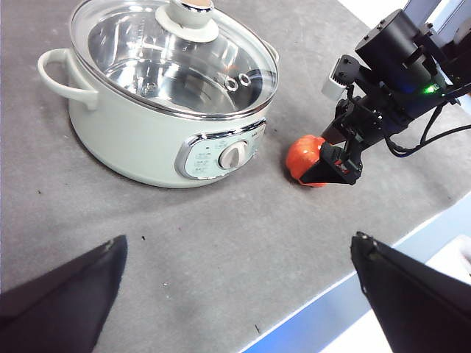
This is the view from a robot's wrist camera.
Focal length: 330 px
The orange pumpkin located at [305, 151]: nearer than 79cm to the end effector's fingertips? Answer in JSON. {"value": true}
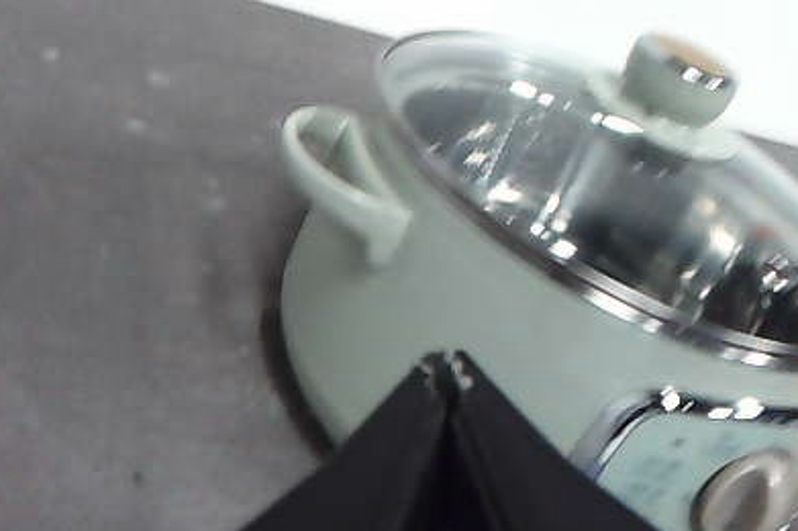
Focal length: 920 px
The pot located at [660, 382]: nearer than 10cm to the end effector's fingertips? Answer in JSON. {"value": false}
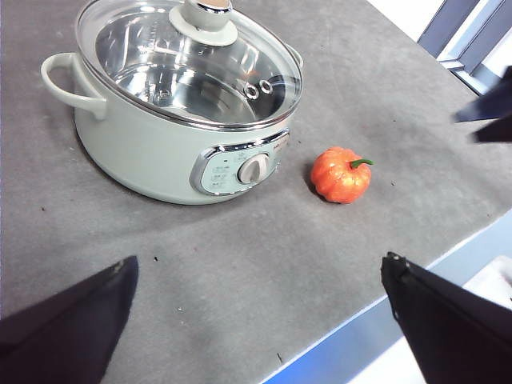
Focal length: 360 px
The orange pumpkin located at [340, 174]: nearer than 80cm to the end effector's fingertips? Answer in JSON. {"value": true}
